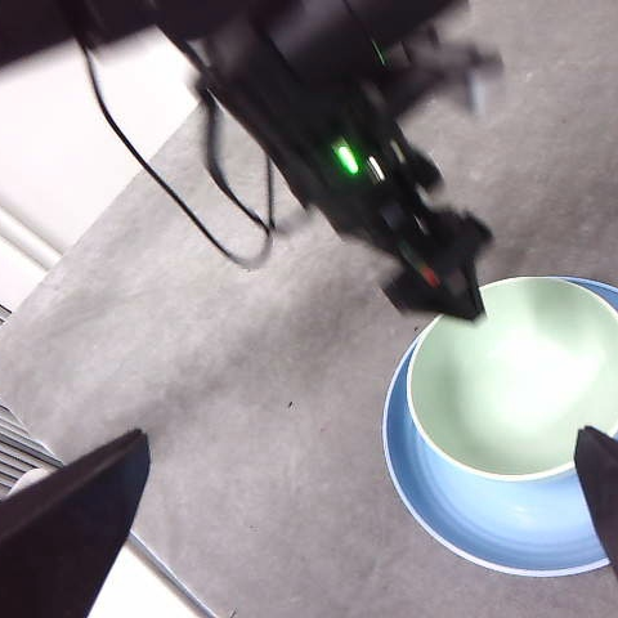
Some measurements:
Query: Sorting the image centre and the bowl at (522, 376) by x descending, which comes first, the centre or the object?
A) the centre
B) the object
Result: B
Query: Which side of the frame, right or left, holds the bowl at (522, 376)?
A) right
B) left
Result: A
